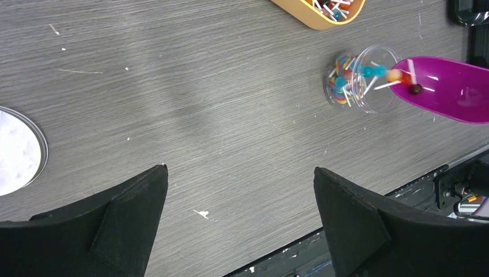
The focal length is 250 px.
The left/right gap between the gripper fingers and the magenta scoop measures 23cm to the right.
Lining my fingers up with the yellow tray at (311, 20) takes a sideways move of 8cm to the right.
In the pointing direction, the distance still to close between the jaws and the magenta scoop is 14cm.
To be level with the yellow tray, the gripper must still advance 21cm.
